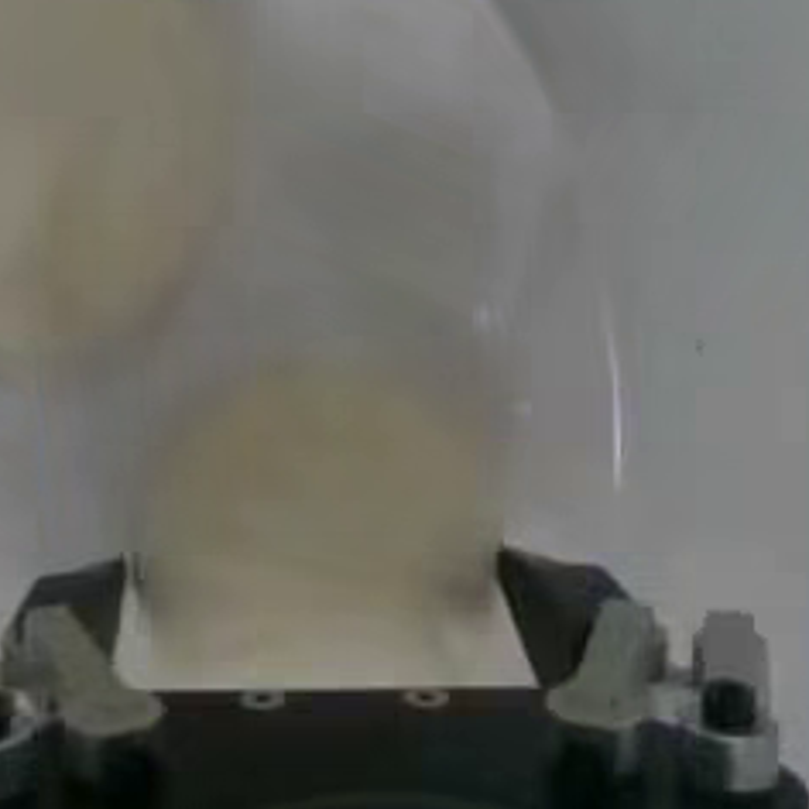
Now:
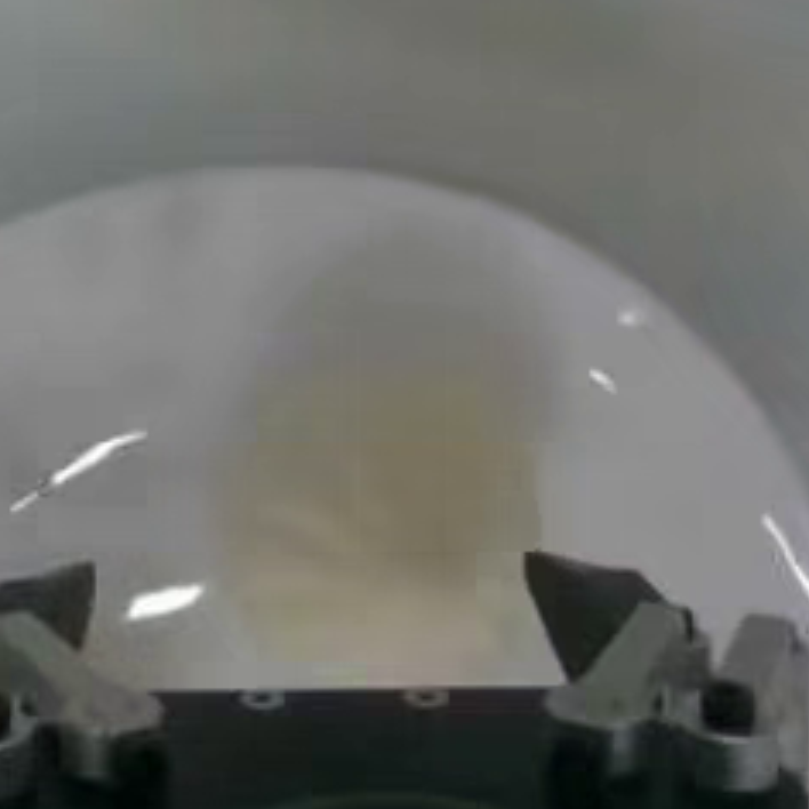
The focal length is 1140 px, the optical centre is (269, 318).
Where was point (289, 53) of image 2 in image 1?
out of view
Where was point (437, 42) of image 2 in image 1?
out of view
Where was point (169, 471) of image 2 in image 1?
out of view
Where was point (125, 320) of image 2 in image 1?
out of view
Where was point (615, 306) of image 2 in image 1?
out of view
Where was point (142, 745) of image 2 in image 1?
on the gripper
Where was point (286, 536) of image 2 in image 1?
out of view
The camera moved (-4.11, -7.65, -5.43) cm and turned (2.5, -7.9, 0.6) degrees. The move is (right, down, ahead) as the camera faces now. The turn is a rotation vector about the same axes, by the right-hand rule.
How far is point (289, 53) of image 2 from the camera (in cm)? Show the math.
Match in image 1: out of view, so can't triangulate
Estimated depth ~ 28.9 cm
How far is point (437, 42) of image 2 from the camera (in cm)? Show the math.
Match in image 1: out of view, so can't triangulate
Estimated depth ~ 29.9 cm
